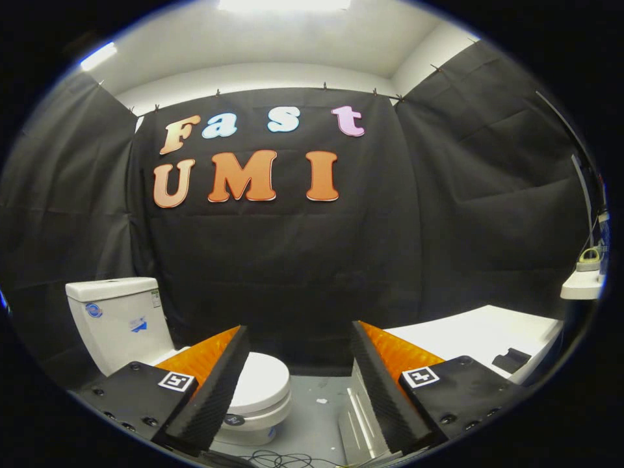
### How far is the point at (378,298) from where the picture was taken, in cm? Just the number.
116.6

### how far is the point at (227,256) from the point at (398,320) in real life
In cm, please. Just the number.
115.8

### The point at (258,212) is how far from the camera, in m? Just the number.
1.171

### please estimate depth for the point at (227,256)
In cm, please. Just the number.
117.0

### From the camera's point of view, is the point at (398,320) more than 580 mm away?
yep

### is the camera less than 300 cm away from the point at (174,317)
yep

